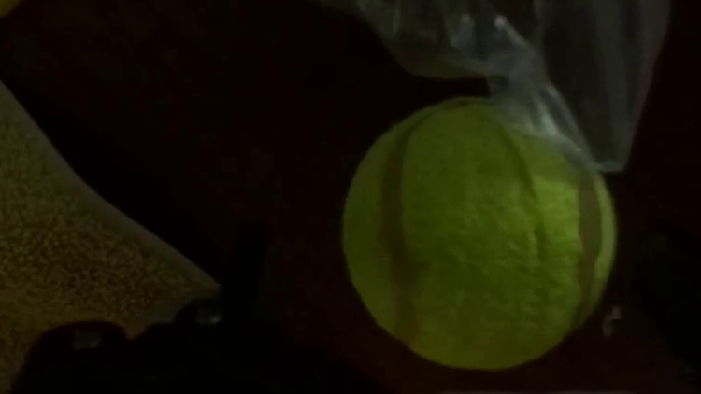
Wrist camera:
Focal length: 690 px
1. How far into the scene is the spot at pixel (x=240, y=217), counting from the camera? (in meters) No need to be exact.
Maybe 0.20m.
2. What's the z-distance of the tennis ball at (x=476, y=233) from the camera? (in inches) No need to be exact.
It's 5in away.
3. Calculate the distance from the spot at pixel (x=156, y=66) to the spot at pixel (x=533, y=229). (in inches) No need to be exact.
Around 4in, point to point.
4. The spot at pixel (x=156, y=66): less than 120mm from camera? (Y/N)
N
